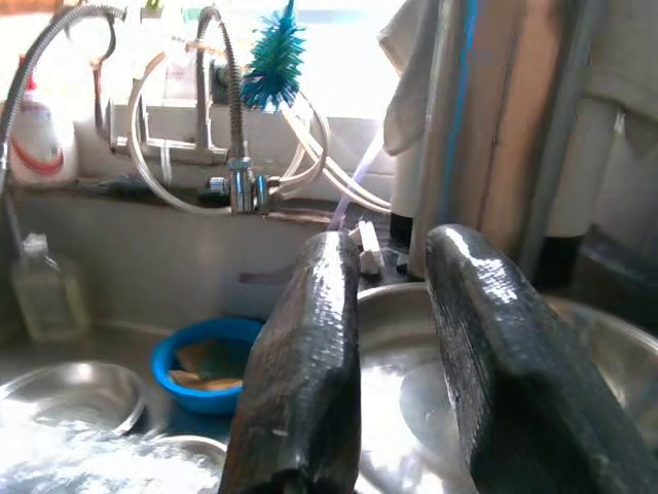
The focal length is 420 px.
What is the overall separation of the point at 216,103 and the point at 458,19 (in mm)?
376

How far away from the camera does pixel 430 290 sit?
3.77 inches

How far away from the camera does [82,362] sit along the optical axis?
1.781 ft

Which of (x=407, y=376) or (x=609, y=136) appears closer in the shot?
(x=407, y=376)

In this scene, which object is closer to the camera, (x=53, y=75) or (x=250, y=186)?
(x=250, y=186)

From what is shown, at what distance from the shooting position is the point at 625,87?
35.8 cm

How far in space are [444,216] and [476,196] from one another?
30 millimetres

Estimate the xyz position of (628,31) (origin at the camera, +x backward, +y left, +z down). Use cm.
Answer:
(-35.6, -26.3, -18.0)

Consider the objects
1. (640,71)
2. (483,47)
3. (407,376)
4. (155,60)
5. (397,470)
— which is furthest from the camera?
(155,60)

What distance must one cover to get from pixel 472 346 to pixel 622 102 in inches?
15.90

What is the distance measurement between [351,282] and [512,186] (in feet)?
0.925

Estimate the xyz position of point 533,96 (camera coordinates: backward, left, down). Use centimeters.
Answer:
(-29.3, -14.7, -10.2)

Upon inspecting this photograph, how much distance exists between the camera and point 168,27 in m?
0.521

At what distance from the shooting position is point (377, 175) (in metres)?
0.541

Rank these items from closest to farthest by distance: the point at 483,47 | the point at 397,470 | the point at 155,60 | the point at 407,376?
the point at 397,470
the point at 407,376
the point at 483,47
the point at 155,60

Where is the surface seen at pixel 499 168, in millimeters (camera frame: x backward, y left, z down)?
(-312, -131, -54)

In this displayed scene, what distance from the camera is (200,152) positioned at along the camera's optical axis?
0.566 metres

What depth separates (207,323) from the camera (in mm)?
602

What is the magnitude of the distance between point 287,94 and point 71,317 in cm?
49.1

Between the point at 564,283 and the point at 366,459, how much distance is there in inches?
11.28

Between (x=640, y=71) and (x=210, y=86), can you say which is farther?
(x=210, y=86)

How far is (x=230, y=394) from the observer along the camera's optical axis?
0.478m

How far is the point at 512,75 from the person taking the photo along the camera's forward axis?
0.290 m
